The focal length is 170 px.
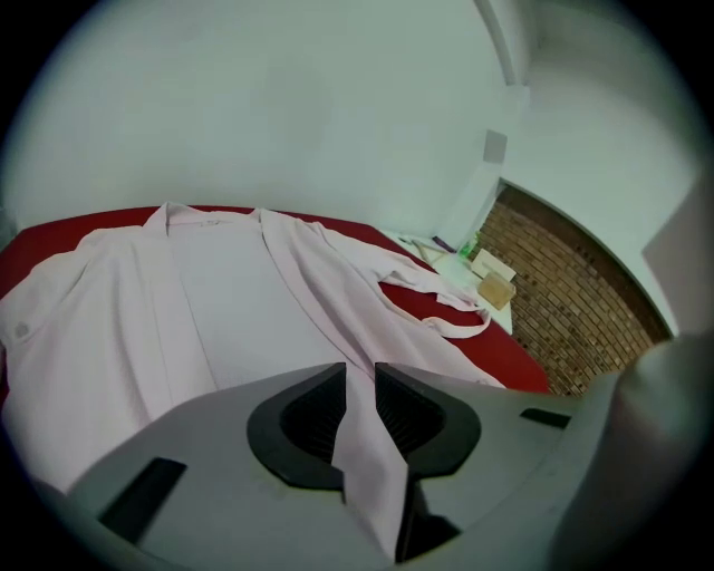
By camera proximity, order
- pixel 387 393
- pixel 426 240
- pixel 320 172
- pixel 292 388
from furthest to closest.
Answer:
pixel 426 240 > pixel 320 172 > pixel 387 393 > pixel 292 388

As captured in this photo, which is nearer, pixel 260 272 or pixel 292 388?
pixel 292 388

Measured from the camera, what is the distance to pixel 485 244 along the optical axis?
114.0 cm

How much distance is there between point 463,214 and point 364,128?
0.96 meters

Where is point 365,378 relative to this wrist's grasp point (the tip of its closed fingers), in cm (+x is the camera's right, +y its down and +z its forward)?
(-0.4, 3.1, 2.8)

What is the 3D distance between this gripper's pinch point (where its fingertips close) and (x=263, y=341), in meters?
0.09

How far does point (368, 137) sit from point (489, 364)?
2.171ft

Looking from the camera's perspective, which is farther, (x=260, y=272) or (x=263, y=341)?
(x=260, y=272)

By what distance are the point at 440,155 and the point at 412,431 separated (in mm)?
974

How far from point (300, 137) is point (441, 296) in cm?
52.0

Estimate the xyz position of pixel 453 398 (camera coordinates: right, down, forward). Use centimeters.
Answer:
(3.8, 4.7, 5.6)

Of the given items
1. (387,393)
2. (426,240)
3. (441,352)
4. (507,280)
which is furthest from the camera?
(426,240)

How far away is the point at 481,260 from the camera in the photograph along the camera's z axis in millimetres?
732

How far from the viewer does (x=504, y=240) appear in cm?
102.9

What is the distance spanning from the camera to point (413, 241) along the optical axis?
0.72 m

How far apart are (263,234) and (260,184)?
0.21 meters

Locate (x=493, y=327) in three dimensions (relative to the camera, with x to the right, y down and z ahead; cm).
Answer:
(33.7, 11.1, 35.5)

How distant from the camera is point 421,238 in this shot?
92.6cm

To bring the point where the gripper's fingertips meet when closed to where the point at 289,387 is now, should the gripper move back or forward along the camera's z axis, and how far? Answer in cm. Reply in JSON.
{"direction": "back", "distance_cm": 4.3}

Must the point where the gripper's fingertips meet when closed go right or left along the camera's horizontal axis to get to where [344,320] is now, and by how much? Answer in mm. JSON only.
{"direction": "left", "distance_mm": 26}

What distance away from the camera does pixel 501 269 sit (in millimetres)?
662

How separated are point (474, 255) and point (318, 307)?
1.18 m

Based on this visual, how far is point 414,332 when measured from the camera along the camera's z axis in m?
0.19

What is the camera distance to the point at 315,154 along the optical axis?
386 mm

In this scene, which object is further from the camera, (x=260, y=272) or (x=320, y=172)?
(x=320, y=172)

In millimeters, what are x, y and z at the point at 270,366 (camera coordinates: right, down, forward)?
(-70, 65, 115)

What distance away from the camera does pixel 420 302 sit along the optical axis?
31.0cm
